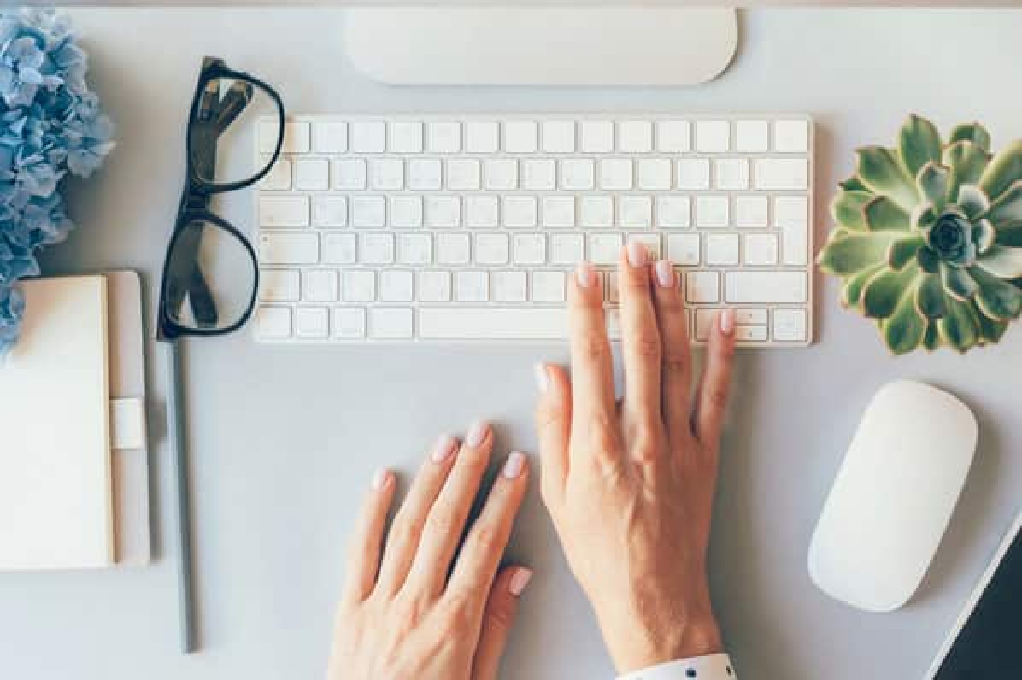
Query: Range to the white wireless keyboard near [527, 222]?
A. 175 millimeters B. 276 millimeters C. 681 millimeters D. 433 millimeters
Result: C
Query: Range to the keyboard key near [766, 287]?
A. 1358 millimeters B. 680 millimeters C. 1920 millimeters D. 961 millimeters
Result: B
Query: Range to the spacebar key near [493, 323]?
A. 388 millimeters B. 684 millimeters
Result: B
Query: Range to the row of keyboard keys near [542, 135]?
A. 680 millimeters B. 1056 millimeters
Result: A
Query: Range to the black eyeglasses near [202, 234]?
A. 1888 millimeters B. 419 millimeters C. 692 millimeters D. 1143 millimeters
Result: C
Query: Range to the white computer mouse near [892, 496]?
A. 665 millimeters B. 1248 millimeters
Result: A
